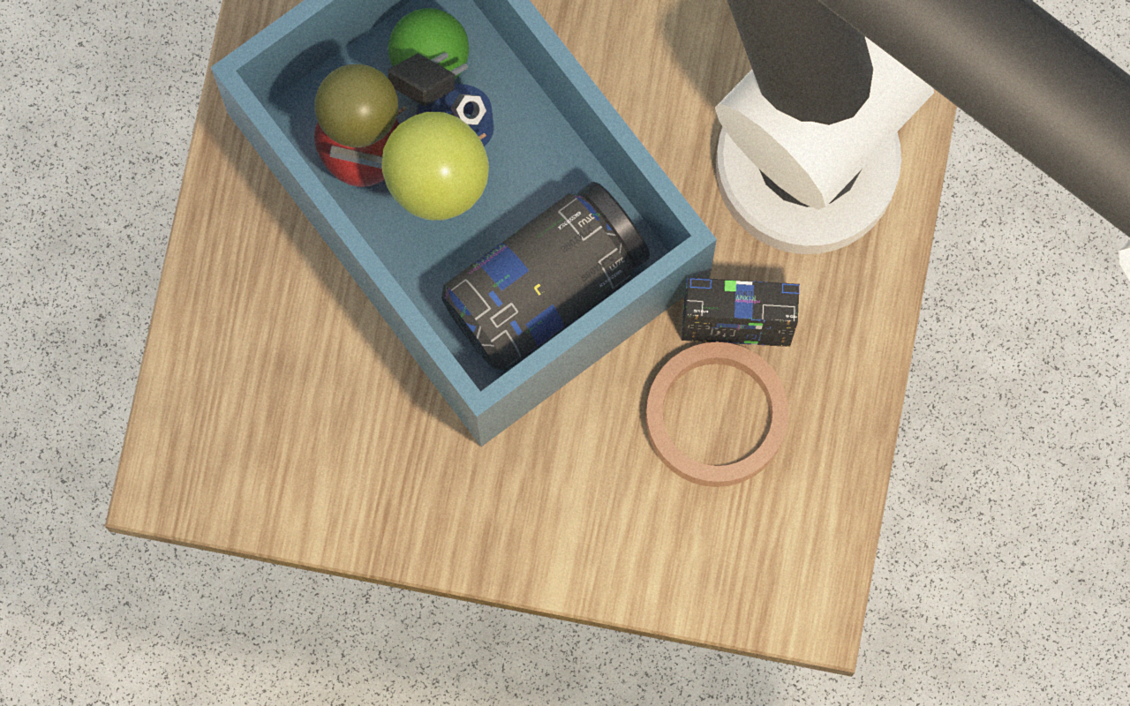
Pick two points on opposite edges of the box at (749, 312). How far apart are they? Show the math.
Real size ~ 7.7 cm
Opposite edges: (684, 308), (797, 315)
Size in pixels = sqrt((797 - 684)**2 + (315 - 308)**2) = 113 px
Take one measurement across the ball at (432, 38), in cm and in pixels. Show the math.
Real size ~ 5.4 cm
Opposite edges: (391, 36), (468, 40)
Size in pixels = sqrt((468 - 391)**2 + (40 - 36)**2) = 77 px
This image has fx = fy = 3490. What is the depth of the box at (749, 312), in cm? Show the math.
Depth = focal length * real size / size in pixels = 3490 * 7.7 / 113 = 237.8 cm
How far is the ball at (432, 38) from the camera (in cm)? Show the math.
Depth = focal length * real size / size in pixels = 3490 * 5.4 / 77 = 244.8 cm
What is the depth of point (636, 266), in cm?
240.5
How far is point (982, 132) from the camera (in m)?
3.33
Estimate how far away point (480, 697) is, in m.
3.23
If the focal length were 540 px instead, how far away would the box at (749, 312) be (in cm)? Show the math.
Depth = focal length * real size / size in pixels = 540 * 7.7 / 113 = 36.8 cm
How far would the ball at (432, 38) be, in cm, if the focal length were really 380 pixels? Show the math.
Depth = focal length * real size / size in pixels = 380 * 5.4 / 77 = 26.6 cm
